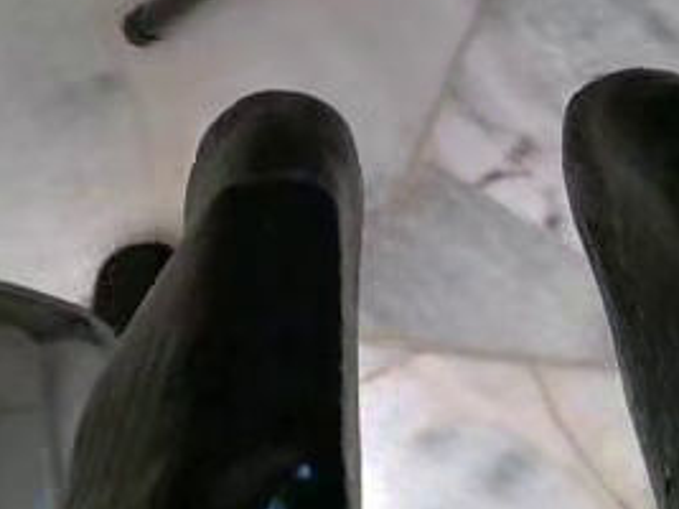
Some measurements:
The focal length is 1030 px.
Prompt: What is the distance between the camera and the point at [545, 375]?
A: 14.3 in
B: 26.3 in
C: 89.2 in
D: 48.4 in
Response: B

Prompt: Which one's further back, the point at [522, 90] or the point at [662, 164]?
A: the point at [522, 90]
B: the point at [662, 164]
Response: A

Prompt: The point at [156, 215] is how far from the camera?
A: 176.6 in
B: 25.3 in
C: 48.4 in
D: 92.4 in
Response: B

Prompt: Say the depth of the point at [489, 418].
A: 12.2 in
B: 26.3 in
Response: B

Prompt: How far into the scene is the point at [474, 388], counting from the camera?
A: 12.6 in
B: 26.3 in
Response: B

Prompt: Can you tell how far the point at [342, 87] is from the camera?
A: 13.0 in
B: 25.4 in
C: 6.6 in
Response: B

